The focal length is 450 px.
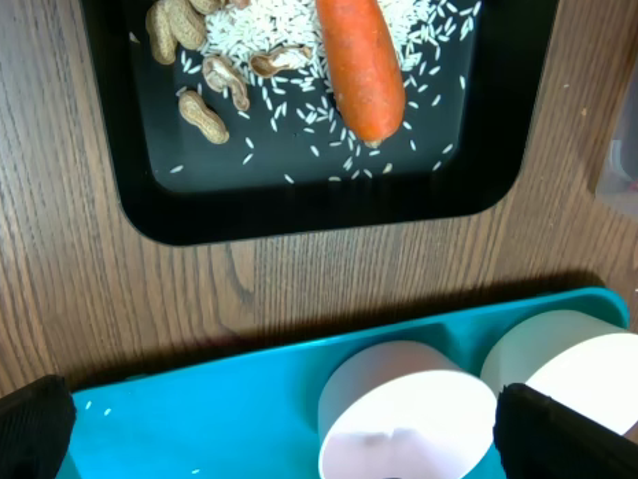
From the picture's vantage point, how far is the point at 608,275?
333 mm

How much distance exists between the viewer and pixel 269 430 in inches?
12.28

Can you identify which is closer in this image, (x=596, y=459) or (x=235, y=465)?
(x=596, y=459)

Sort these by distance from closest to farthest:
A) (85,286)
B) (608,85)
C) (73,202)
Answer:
1. (73,202)
2. (85,286)
3. (608,85)

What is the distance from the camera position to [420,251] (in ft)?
0.920

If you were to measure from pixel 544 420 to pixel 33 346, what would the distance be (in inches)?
10.20

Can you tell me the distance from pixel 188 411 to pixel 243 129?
18.7 centimetres

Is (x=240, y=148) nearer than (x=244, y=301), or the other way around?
(x=240, y=148)

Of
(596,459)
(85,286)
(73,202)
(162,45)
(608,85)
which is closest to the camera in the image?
(596,459)

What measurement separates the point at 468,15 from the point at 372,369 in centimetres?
19.9

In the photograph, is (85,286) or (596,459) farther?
(85,286)

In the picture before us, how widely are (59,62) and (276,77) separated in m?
0.096

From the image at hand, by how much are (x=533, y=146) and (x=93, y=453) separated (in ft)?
1.104

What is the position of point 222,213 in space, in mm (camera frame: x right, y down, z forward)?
(-48, -13, 218)

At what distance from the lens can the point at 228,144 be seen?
21.8 cm

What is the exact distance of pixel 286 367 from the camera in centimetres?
29.1

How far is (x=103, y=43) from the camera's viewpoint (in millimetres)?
166

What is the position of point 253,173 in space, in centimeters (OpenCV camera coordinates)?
(-3.4, -3.4, 22.8)

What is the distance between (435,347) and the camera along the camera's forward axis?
317 millimetres

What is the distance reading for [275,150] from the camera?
22.5 centimetres

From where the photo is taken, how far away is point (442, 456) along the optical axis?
31.6 cm

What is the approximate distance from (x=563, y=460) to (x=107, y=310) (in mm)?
231

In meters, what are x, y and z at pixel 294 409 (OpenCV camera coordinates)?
(-0.018, 0.119, 0.309)
